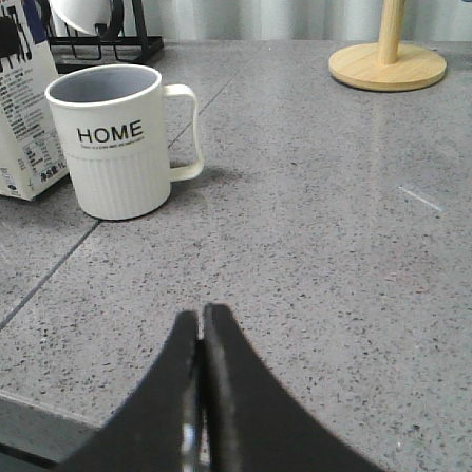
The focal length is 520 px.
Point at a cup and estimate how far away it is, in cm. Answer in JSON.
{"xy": [118, 145], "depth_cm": 35.8}
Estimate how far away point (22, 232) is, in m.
0.392
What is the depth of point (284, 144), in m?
0.477
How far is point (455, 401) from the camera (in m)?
0.243
